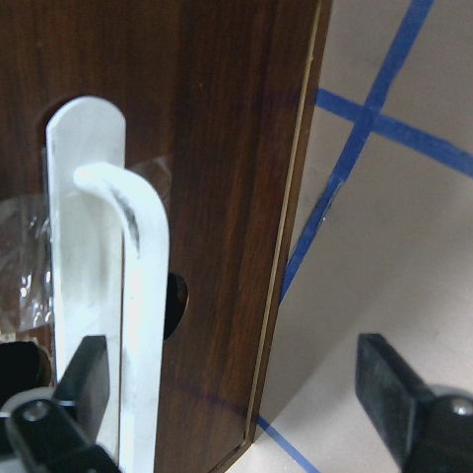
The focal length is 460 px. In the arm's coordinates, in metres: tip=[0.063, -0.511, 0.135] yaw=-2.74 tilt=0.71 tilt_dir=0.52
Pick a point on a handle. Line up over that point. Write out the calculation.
Handle: at (142, 297)
Going straight down, the gripper lands at: (379, 251)
Gap right in the image ≈ -0.015 m
Gap up in the image ≈ 0.024 m (measured in the arm's xy plane; from this camera angle, the point appears below the landing spot)
Image right, in the arm's axes = (cos(yaw), sin(yaw)) = (cos(-2.74), sin(-2.74)) = (-0.920, -0.391)
Image up, in the arm's axes = (-sin(yaw), cos(yaw)) = (0.391, -0.920)
Move = gap right × image right + gap up × image up = -0.015 × (-0.920, -0.391) + 0.024 × (0.391, -0.920) = (0.023, -0.016) m
Goal = tip + move = (0.063, -0.511) + (0.023, -0.016) = (0.086, -0.527) m
Length of the move = √(0.023² + (-0.016)²) = 0.028 m
Lined up to begin with (within 0.02 m)? 0.028 ≥ 0.02, so no
